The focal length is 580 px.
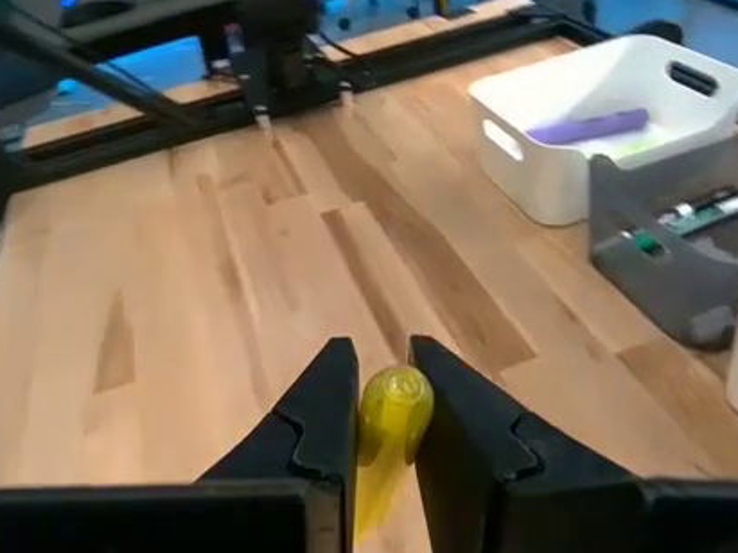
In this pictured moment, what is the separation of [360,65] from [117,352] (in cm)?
49.4

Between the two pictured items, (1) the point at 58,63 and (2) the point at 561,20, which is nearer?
(1) the point at 58,63

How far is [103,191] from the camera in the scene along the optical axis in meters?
0.63

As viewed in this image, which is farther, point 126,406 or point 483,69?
point 483,69

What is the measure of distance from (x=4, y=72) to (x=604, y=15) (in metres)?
3.22

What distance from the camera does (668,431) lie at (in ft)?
1.16

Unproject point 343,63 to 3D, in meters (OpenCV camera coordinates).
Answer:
(-0.034, -0.278, 0.752)

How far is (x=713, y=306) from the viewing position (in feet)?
1.18

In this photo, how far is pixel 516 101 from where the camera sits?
0.56 meters

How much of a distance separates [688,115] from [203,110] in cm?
52.7

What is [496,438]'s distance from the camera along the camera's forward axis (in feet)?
0.23

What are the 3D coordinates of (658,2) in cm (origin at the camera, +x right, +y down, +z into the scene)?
(152.6, -145.3, 312.5)

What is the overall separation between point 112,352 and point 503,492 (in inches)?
17.52

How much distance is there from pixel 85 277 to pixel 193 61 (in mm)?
583

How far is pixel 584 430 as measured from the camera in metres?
0.36

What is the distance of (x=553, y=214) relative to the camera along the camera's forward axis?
489 mm

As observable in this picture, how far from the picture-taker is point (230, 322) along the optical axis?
45.8cm

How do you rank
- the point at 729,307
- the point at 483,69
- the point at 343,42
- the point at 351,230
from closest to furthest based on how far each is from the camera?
1. the point at 729,307
2. the point at 351,230
3. the point at 483,69
4. the point at 343,42

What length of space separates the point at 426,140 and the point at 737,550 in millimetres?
612

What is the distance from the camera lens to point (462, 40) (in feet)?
2.58

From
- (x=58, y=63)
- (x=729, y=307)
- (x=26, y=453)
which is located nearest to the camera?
(x=729, y=307)

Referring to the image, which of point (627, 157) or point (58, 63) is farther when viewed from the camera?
point (58, 63)

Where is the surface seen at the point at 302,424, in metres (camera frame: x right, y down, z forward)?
(-0.008, 0.018, 0.071)
